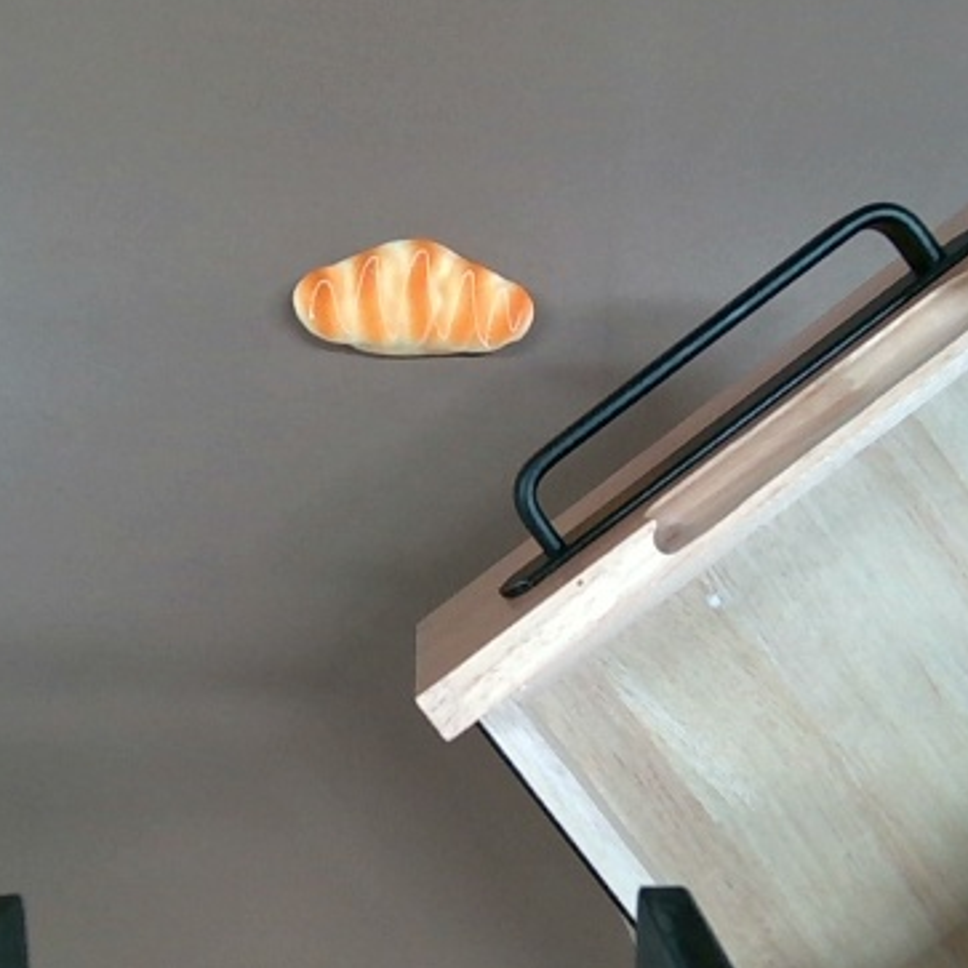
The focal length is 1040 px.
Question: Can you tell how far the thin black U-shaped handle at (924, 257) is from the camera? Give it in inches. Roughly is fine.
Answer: 14 in.

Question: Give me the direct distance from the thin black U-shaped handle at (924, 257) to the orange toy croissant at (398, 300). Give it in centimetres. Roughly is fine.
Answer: 30 cm.

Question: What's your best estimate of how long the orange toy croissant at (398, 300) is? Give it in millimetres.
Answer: 134 mm.

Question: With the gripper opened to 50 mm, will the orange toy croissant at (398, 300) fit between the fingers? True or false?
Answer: False.

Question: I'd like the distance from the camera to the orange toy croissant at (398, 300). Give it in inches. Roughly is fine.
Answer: 23 in.

